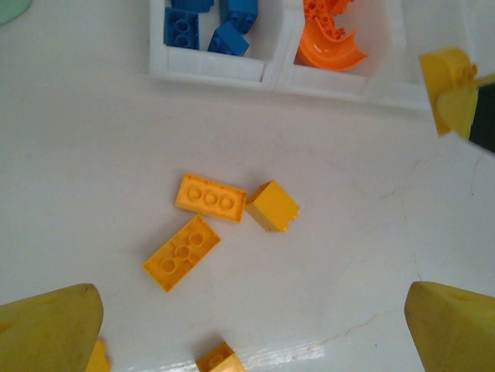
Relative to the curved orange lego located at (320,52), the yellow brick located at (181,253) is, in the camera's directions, 0.132 metres to the left, 0.197 metres down and 0.063 metres back.
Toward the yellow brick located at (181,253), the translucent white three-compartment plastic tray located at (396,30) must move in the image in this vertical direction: down.
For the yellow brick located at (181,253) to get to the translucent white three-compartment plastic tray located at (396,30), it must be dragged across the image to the right.
